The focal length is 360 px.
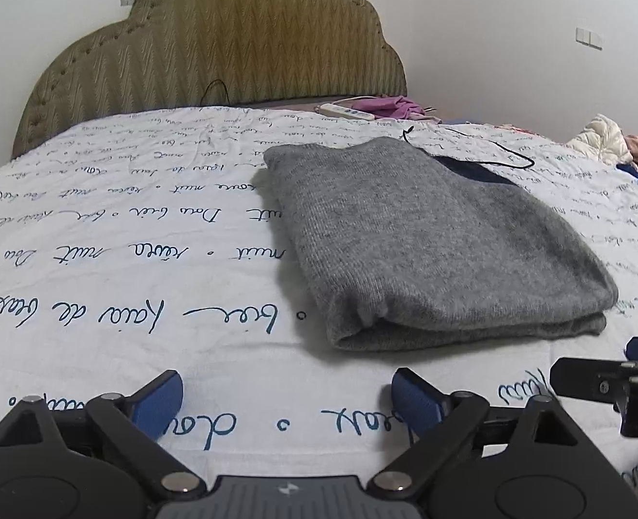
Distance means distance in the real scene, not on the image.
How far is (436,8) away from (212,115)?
6.377 feet

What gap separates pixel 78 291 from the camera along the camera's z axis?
188mm

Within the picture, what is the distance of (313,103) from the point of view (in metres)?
1.472

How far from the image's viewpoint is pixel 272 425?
0.133m

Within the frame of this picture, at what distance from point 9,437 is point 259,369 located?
112 millimetres

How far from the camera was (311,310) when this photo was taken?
194 mm

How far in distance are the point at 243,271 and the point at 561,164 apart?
0.698 metres

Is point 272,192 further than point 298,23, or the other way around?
point 298,23

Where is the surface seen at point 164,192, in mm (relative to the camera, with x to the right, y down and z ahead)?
(-149, -67, 329)

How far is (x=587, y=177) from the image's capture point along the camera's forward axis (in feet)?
1.872

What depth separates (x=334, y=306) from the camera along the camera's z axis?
16.6 centimetres

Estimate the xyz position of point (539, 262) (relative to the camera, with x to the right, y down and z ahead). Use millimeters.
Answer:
(151, -1, 216)

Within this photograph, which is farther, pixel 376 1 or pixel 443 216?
pixel 376 1

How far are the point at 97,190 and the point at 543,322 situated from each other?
1.364ft

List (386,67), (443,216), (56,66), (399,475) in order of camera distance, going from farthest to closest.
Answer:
(386,67), (56,66), (443,216), (399,475)

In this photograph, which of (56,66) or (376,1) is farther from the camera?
(376,1)

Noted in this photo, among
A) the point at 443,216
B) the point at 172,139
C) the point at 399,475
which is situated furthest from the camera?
the point at 172,139

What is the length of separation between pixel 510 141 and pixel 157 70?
38.75 inches

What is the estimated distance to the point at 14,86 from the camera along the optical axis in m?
0.623

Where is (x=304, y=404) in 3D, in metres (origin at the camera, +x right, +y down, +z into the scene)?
(-0.006, 0.060, 0.143)

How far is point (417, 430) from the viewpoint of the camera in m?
0.115

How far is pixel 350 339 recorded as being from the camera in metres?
0.167

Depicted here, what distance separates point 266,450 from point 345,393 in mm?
44
